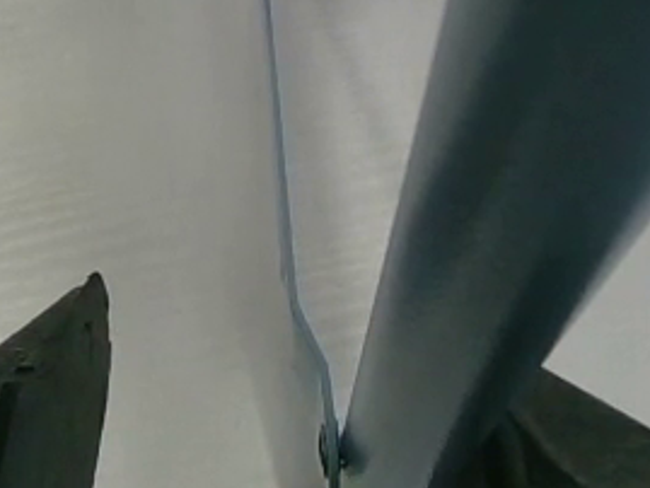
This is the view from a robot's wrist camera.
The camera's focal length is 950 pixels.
In three-dimensional space, how far apart are the point at (353, 337) and the point at (431, 366) in millimeters? Number only.

164

how far away is the point at (566, 295) from the camera in this shot
[millimeters] Number only.

68

Work out how far the point at (392, 143) is from the camera's viewpoint. [millimeters] Number only.

246

Which is farther away in this picture, the point at (431, 366) or the point at (136, 117)?

point at (136, 117)

Camera distance of the point at (353, 337) in millimeters? Number only.

248

Give the depth of the point at (206, 262) relative to the camera. [millimeters] Number only.

244

Please report the distance between the lens and the point at (274, 247). [millimeters] Number only.

245

